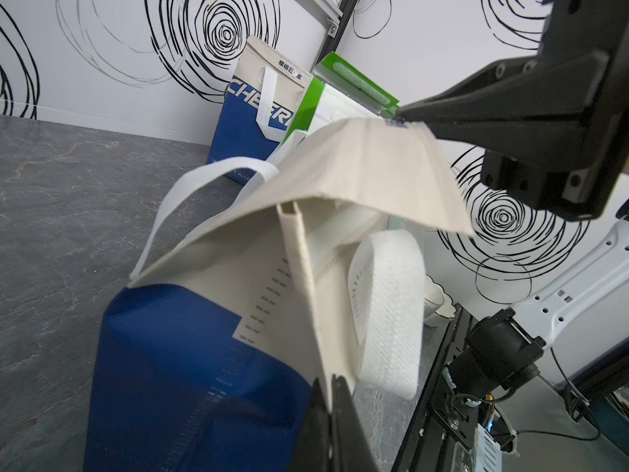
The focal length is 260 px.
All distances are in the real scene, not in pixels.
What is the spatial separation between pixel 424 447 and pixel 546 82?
15.22 inches

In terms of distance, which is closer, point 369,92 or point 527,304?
point 369,92

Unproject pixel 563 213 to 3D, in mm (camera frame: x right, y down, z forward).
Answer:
(138, -12, 138)

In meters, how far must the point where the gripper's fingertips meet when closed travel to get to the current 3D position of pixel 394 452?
0.299

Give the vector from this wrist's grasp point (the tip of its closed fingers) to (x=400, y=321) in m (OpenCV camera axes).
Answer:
(0.030, -0.019, 0.011)

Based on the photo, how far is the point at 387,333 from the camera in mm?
105

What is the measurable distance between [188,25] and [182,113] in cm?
16.9

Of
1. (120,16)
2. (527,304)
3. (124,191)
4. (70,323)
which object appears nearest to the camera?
(70,323)

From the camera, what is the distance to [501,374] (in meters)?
0.360

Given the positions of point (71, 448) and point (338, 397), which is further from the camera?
point (71, 448)

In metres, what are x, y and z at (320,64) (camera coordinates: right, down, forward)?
(0.008, -0.172, 0.284)

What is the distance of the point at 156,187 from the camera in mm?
472

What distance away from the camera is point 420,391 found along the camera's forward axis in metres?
0.400

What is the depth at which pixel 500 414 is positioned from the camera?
0.435 metres

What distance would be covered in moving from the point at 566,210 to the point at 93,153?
612 millimetres

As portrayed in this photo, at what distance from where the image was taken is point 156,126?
63.4 cm

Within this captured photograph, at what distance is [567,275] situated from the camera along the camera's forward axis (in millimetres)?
349

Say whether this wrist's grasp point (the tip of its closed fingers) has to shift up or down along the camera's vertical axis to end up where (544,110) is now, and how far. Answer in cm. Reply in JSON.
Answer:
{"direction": "up", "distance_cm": 10.2}

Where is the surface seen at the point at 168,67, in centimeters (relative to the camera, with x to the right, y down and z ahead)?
(-31.1, -33.9, 59.0)

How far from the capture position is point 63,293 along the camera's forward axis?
0.902 feet

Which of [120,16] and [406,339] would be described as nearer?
[406,339]

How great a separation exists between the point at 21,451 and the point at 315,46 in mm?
952

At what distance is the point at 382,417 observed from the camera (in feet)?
1.098

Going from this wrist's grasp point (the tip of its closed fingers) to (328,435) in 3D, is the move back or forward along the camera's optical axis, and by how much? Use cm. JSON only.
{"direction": "back", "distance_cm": 2.8}

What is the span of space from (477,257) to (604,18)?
2.165ft

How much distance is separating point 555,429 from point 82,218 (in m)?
0.853

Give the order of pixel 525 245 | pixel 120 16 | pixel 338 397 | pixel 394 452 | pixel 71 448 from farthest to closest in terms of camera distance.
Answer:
pixel 525 245 > pixel 120 16 > pixel 394 452 > pixel 71 448 > pixel 338 397
